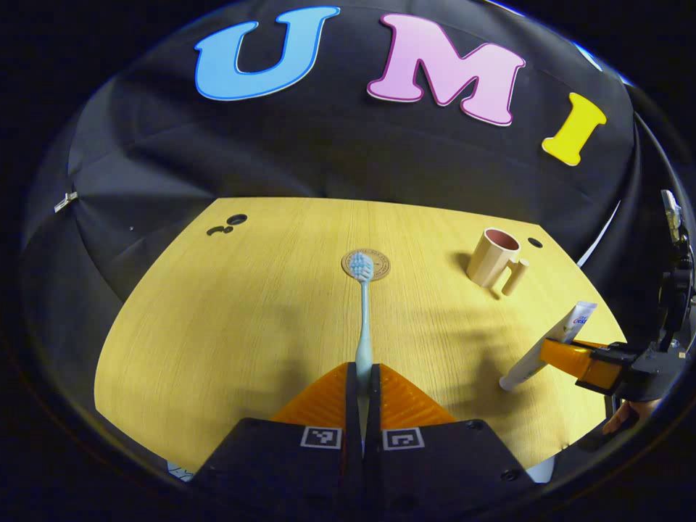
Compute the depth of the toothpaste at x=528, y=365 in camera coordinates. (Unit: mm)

173

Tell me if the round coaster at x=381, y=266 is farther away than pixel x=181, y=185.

Nope

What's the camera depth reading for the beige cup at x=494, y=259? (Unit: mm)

344

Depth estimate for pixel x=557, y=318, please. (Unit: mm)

299

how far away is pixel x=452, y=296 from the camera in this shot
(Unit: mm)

357

